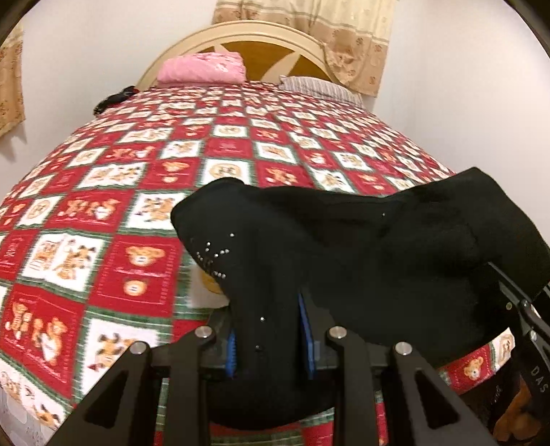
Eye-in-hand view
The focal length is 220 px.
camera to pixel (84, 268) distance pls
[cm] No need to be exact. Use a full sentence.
Relative to the camera, pixel (84, 268) sits at a depth of 17 centimeters.
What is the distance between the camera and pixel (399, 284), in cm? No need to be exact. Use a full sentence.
Pixel (399, 284) sits 13 centimeters from the camera.
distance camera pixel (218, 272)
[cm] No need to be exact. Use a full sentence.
In this image, the depth of pixel (218, 272) is roughly 11 centimeters.
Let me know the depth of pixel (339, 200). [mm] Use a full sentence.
The camera is separated from pixel (339, 200) by 148 millimeters.
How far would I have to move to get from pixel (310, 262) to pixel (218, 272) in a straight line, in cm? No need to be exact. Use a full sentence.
The segment joining pixel (310, 262) and pixel (218, 272) has a length of 5 centimeters.
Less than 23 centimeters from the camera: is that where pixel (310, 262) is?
Yes
